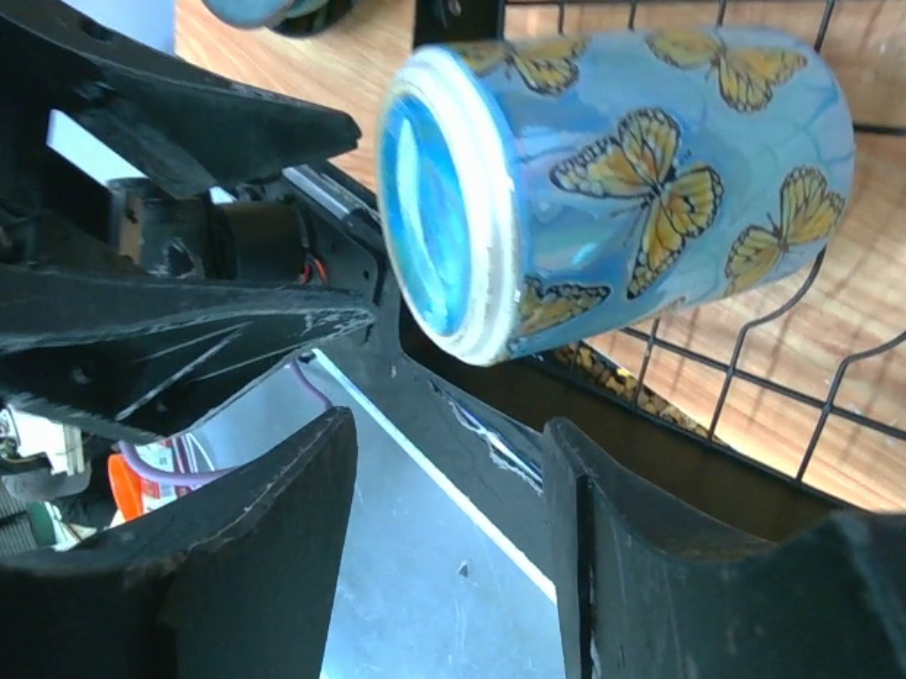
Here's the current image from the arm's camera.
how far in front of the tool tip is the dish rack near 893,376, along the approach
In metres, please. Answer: 0.049
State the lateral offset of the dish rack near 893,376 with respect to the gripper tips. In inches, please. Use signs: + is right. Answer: 6.0
